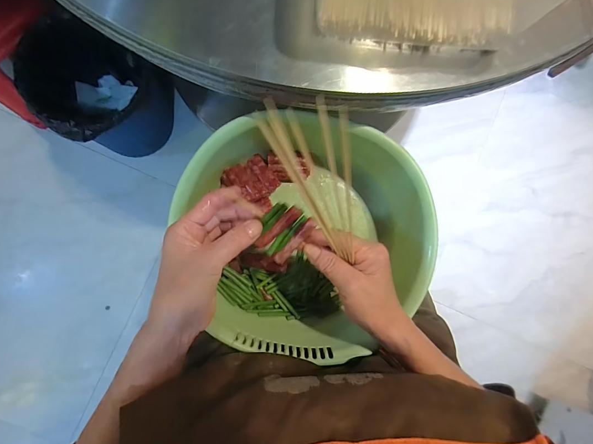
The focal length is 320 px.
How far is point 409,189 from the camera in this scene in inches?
14.58

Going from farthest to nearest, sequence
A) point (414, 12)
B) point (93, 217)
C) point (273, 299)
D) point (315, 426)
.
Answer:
point (93, 217), point (273, 299), point (414, 12), point (315, 426)

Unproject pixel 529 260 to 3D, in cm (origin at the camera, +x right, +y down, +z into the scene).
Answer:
(73.8, 12.4, 105.0)

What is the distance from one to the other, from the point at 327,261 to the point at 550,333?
1088mm

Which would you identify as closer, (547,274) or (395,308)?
(395,308)

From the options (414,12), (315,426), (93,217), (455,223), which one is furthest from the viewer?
(455,223)

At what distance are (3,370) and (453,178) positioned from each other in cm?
150.3

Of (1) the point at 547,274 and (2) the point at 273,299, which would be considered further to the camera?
(1) the point at 547,274

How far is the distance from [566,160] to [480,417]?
3.815 feet

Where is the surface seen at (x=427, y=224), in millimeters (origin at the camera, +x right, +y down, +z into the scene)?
(144, 4, 361)

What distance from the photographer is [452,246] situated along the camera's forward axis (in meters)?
1.037

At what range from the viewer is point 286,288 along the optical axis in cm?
44.3

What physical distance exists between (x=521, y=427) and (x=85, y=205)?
3.532 ft

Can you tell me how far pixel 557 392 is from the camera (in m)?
0.989

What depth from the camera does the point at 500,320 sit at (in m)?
1.020

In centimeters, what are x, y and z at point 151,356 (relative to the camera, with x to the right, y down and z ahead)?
(-11.6, 10.8, 24.8)

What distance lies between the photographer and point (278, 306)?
0.428m

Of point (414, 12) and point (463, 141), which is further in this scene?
point (463, 141)

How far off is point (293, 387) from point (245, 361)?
0.268 feet

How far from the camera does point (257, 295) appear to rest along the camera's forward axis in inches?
16.56

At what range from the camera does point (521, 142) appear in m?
1.078

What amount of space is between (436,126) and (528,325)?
689 millimetres

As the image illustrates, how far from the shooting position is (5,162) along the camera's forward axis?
914mm
